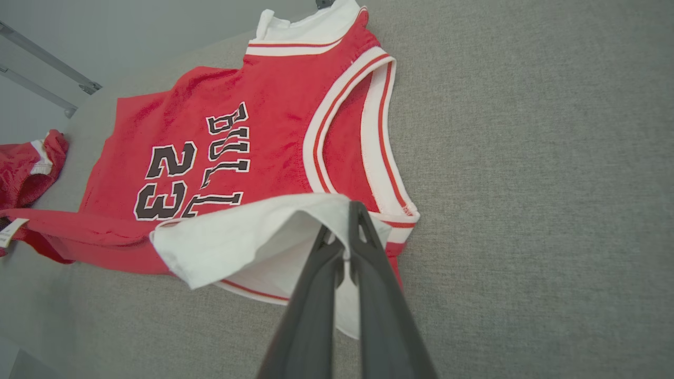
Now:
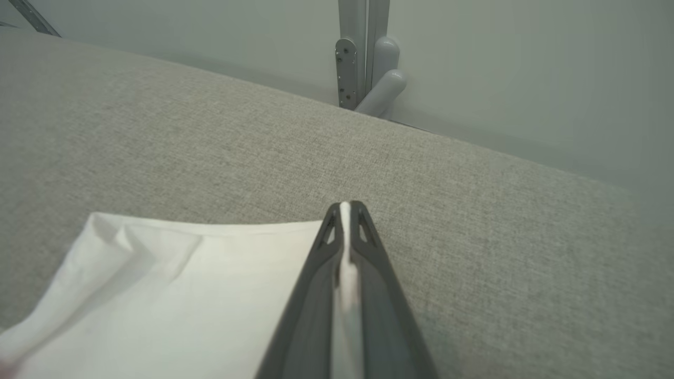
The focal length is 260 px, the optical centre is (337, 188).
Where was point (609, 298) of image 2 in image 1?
out of view
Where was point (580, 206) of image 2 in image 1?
out of view
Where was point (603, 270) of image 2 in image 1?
out of view
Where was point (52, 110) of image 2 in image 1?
[215, 54]
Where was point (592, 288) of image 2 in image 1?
out of view
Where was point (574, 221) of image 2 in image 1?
out of view
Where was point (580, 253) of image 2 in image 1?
out of view
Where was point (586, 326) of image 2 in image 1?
out of view
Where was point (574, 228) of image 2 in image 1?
out of view
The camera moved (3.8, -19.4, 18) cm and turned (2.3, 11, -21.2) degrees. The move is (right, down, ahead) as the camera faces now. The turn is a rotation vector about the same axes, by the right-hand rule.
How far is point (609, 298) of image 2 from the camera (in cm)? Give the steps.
Match in image 1: out of view, so can't triangulate
Depth by eye ≈ 11.3 cm
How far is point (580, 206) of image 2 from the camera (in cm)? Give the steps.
Match in image 1: out of view, so can't triangulate
Depth by eye ≈ 13.6 cm
